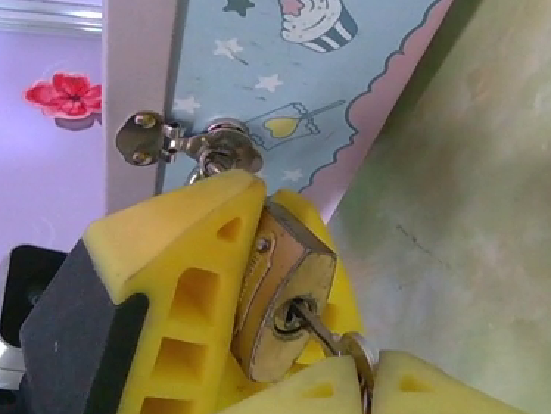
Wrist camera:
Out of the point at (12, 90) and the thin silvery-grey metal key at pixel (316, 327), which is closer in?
thin silvery-grey metal key at pixel (316, 327)
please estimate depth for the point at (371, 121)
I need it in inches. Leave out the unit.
6.5
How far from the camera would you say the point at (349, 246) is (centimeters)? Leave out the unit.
22.6
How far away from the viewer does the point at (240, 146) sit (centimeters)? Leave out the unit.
15.8
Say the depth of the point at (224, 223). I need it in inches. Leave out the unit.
4.6
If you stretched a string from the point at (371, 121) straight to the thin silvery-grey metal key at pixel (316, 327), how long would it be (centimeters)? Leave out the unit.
7.1
